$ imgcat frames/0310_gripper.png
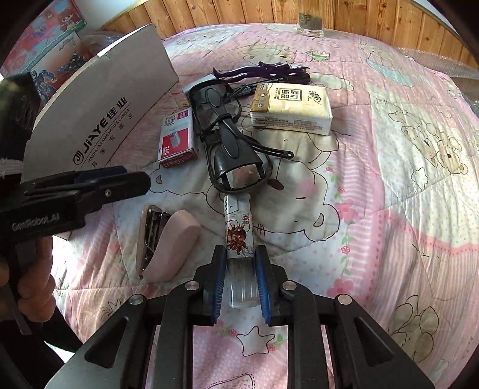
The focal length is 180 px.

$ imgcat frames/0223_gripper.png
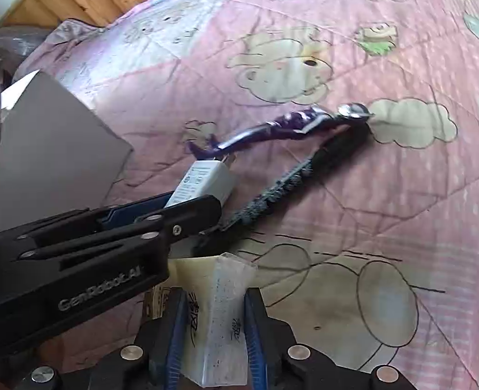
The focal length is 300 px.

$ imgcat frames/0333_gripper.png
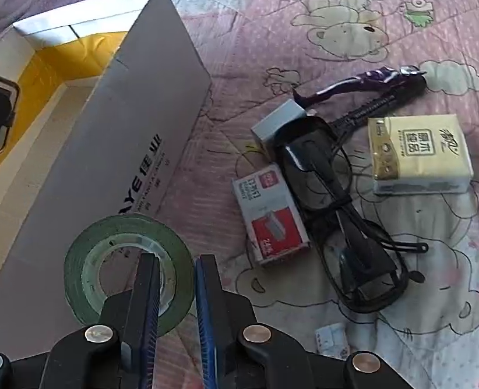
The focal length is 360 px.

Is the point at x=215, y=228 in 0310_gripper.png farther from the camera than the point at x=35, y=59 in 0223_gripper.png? nope
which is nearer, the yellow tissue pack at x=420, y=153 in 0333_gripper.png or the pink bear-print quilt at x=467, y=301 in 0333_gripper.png the pink bear-print quilt
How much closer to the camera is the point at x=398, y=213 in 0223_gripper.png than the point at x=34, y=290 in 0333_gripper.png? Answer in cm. 3.3 centimeters
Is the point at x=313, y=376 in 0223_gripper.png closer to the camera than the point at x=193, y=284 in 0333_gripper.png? yep
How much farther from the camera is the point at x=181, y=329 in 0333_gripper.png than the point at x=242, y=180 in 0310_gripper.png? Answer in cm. 10.3 centimeters
